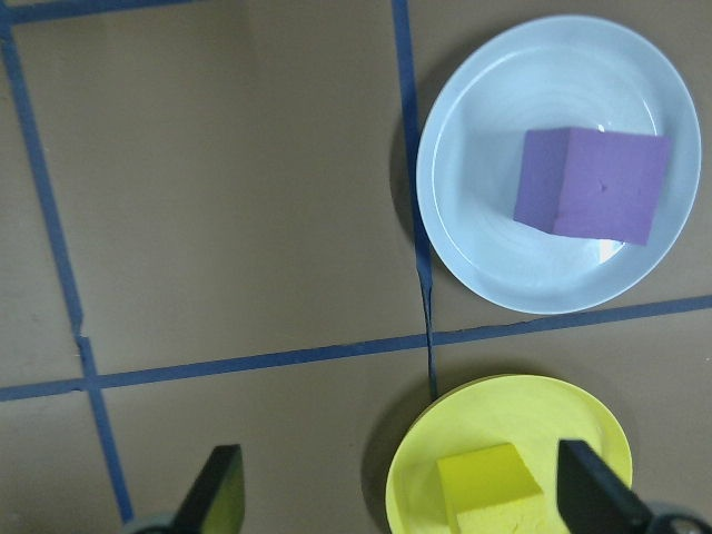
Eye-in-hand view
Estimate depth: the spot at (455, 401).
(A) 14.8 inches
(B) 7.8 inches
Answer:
(A) 14.8 inches
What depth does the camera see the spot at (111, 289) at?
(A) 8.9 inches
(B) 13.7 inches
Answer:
(B) 13.7 inches
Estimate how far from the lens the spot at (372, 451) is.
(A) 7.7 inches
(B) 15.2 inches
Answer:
(B) 15.2 inches
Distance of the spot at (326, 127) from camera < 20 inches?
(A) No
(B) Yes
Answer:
(B) Yes
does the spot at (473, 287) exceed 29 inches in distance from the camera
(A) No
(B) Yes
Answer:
(A) No
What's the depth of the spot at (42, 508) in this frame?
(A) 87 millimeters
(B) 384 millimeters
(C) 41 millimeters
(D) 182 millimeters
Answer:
(B) 384 millimeters
